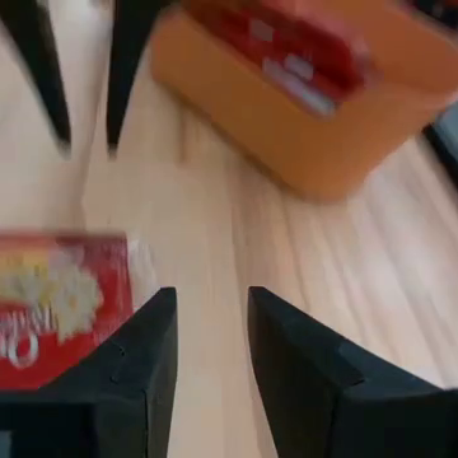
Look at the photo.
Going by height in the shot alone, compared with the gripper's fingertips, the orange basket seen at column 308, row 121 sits higher.
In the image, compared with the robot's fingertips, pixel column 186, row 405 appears lower.
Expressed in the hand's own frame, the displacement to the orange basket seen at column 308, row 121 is 8.5 centimeters right, 2.5 centimeters up and 21.5 centimeters forward.
